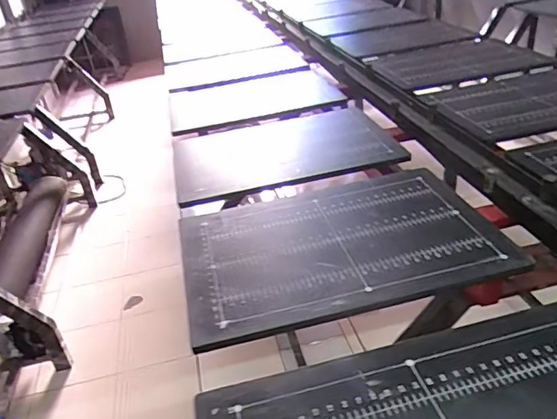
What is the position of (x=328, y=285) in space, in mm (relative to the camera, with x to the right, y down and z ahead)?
(90, 135, 879)

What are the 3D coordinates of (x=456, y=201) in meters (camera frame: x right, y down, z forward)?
(0.389, -0.018, 1.083)

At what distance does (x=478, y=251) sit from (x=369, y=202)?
0.285 meters

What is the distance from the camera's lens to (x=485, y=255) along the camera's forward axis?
894 mm

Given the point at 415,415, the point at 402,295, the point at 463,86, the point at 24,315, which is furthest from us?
the point at 24,315

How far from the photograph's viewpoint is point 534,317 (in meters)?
0.757

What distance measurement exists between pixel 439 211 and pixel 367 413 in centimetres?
52.1

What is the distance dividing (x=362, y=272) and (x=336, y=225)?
0.164 metres

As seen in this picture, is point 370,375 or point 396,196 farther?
point 396,196

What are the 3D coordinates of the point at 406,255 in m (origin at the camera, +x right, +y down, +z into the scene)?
(0.238, 0.085, 0.919)

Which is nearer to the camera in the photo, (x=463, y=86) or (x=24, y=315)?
(x=463, y=86)

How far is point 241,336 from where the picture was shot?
793 millimetres

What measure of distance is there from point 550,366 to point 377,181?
585mm

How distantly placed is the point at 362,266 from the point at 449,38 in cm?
200.7

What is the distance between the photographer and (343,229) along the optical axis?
1.023 metres

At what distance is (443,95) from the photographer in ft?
5.394

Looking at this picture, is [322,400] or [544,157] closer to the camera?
[322,400]

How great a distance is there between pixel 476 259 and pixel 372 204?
0.287 meters

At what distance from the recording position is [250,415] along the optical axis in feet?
2.197

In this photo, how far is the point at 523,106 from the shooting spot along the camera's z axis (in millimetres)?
1464

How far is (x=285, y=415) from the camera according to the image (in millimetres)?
663

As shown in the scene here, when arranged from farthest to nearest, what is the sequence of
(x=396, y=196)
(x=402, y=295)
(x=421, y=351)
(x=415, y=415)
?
(x=396, y=196) > (x=402, y=295) > (x=421, y=351) > (x=415, y=415)

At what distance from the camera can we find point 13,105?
249.4 centimetres
